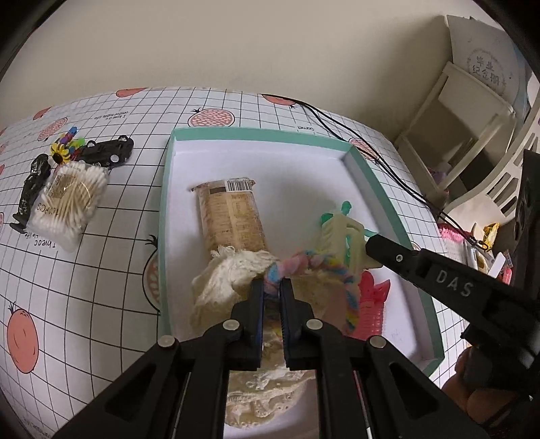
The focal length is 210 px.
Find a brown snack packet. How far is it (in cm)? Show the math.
Position in the image: (231, 216)
Edge pixels: (200, 223), (258, 212)
Span in pixels = sqrt((258 - 200)^2 + (223 - 212)^2) = 59 px
Actual span ≈ 4.5 cm
Depth = focal length * actual span / span in pixels = 210 * 4.5 / 59 = 16.0 cm
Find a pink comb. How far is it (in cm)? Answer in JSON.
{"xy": [371, 304], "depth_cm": 14.1}
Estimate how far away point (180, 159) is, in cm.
19.2
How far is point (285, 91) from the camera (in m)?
0.35
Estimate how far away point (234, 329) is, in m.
0.07
